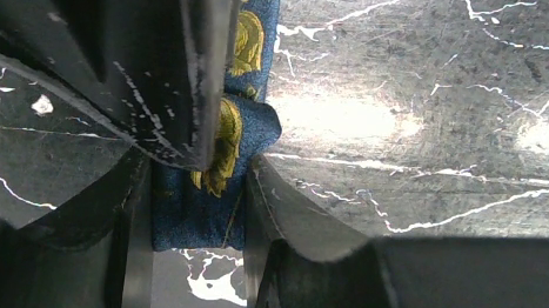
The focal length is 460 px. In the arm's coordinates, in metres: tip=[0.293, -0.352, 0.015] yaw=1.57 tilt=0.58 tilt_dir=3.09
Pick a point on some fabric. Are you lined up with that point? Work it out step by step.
Fabric: pixel (198, 207)
Spot straight below the gripper: (202, 150)
Gap right in the image ~ -0.002 m
Gap up in the image ~ -0.004 m
Image right, in the arm's axes = (cos(yaw), sin(yaw)) = (cos(1.57), sin(1.57)) = (0.001, 1.000)
Image up, in the arm's axes = (-sin(yaw), cos(yaw)) = (-1.000, 0.001)
Move = gap right * image right + gap up * image up = -0.002 * (0.001, 1.000) + (-0.004) * (-1.000, 0.001) = (0.004, -0.002) m
Target = tip + move = (0.293, -0.352) + (0.004, -0.002) = (0.297, -0.354) m
Distance to move = sqrt(0.004**2 + (-0.002)**2) = 0.004 m
Lined up (within 0.02 m)? 0.004 < 0.02, so yes
